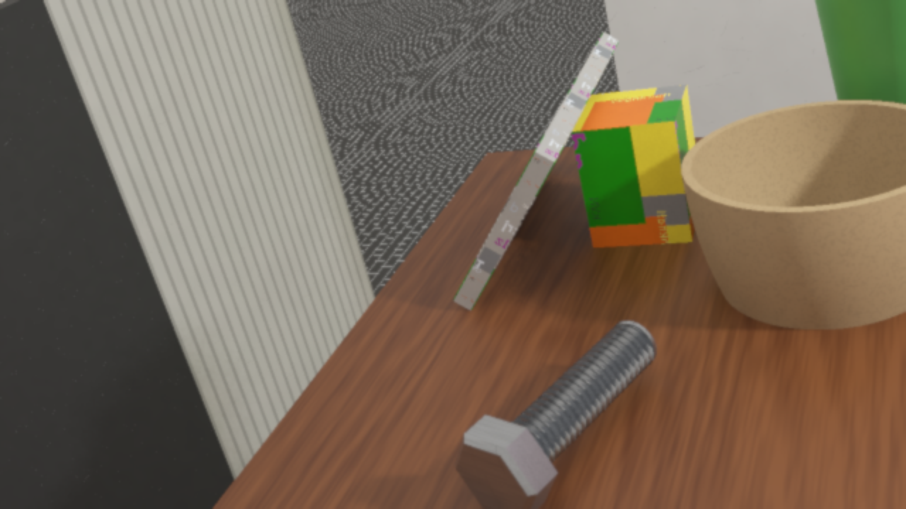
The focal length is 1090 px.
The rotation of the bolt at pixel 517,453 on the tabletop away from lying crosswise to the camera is 49 deg.
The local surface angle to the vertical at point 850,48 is 7 deg.
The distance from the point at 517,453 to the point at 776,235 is 13.1 centimeters.
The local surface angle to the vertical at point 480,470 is 0 deg.
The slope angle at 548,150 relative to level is 37 deg.
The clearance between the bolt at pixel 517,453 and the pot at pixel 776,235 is 4.7 centimeters.
